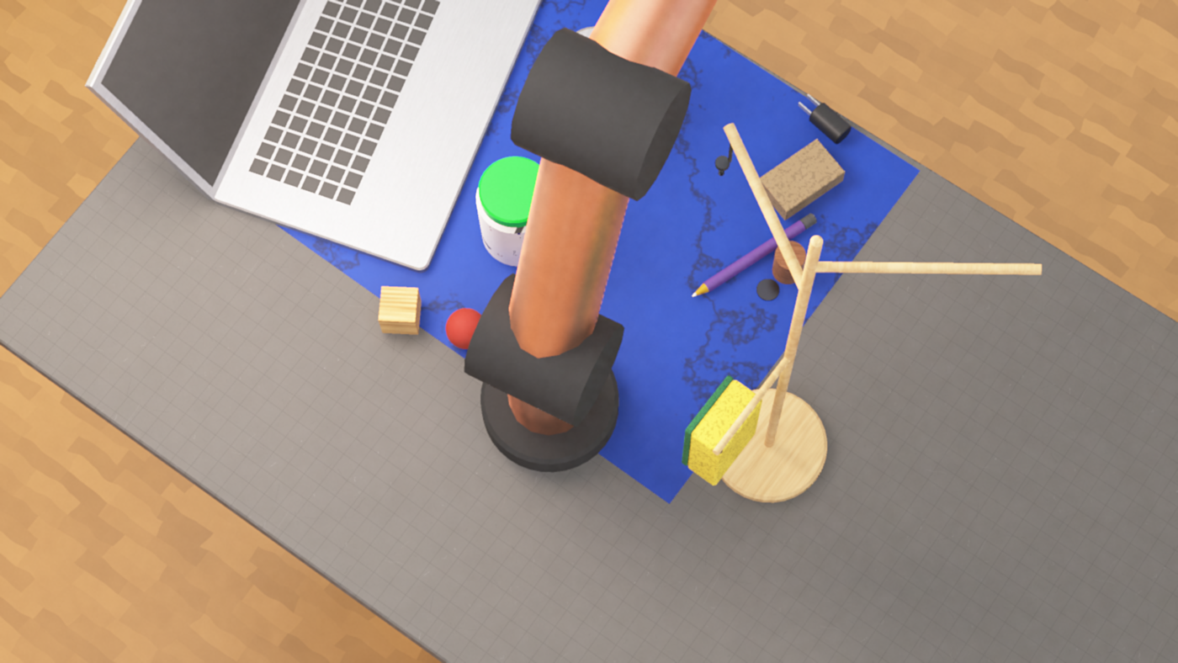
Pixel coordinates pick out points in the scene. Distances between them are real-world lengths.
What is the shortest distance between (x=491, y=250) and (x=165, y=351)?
0.334 meters

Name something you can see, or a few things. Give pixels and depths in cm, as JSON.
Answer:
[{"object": "marker", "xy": [754, 256], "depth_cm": 200.5}, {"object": "jar", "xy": [506, 206], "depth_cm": 192.0}]

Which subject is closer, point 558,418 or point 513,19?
point 558,418

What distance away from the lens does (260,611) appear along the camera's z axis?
110.14 inches

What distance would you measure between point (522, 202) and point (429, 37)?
10.58 inches

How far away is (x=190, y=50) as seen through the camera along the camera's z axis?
6.461 feet

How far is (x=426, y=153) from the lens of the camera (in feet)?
6.718

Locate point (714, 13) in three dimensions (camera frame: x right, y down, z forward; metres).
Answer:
(0.192, -0.484, 3.104)

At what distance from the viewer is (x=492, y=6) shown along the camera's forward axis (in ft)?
6.902

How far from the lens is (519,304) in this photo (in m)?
1.737

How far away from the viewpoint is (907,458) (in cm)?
194.5

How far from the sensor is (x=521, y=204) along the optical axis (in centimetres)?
192.0

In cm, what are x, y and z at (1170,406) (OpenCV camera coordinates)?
(55.9, 7.2, 195.9)

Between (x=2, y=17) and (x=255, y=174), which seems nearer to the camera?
(x=255, y=174)

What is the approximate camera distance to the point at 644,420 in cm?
196.1

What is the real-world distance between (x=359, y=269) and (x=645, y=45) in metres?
0.535

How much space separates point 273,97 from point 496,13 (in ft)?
0.802

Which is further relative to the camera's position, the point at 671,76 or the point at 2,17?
the point at 2,17
